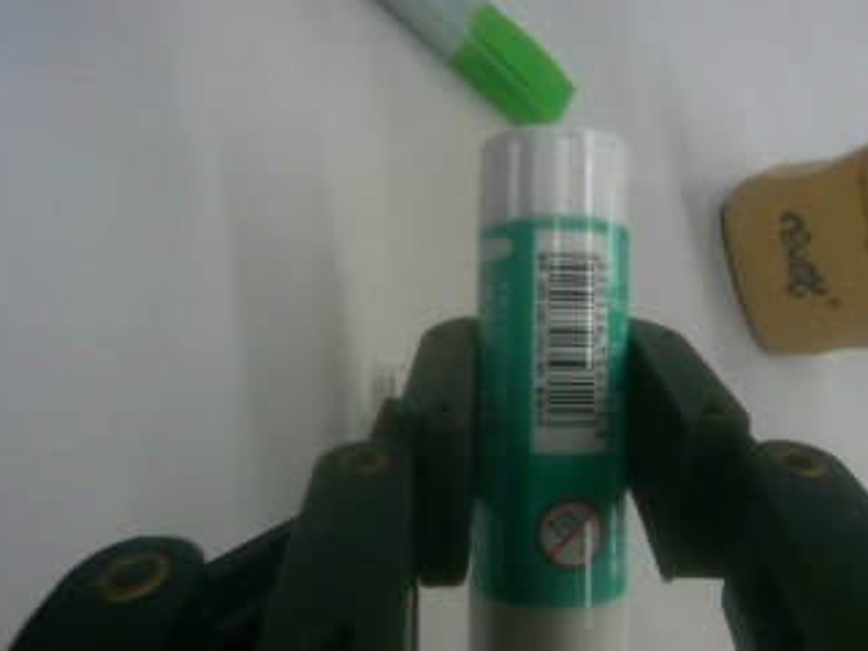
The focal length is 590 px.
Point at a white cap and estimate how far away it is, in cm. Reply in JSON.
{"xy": [554, 169], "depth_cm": 7.8}
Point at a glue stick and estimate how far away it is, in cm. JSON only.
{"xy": [549, 576], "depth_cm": 7.3}
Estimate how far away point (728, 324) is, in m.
0.24
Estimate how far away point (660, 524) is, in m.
0.07
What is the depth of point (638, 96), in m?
0.24
